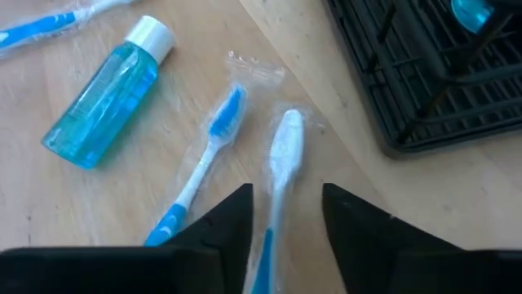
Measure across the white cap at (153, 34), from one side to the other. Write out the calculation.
Actual size ≈ 1.8 cm
Edges: (143, 49), (162, 24)
Size in the image = √((162 - 143)² + (49 - 24)²) = 31 px
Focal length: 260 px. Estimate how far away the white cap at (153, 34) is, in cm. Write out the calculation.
Distance from the camera = focal length × actual size / size in the image = 260 × 1.8 / 31 = 15.1 cm
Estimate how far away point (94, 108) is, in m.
0.14
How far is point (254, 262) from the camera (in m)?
0.11
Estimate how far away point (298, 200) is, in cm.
11.7
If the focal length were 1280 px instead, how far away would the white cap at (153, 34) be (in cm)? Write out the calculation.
Distance from the camera = focal length × actual size / size in the image = 1280 × 1.8 / 31 = 74.3 cm
